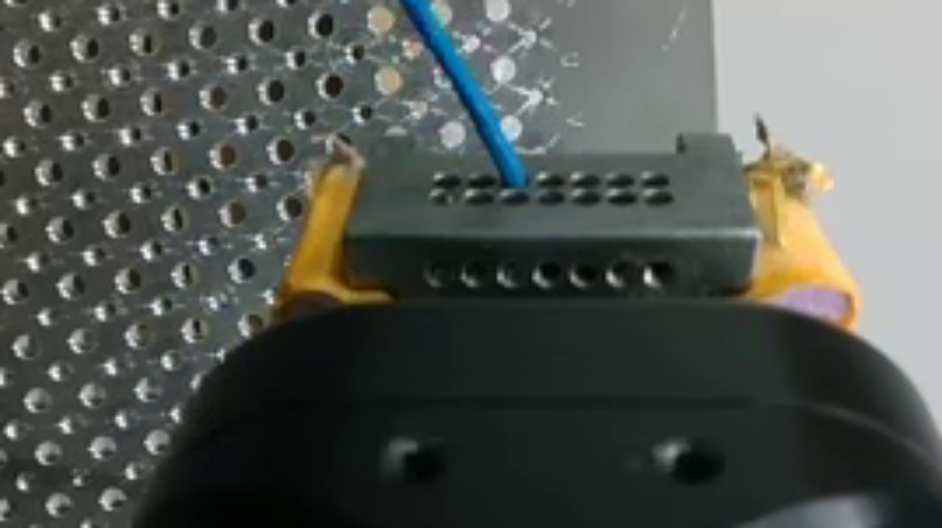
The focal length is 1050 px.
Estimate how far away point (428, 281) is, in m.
0.12
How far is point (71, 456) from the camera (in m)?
0.39
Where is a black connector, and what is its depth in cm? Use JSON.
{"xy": [551, 229], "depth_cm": 11.9}
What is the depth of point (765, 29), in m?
0.36
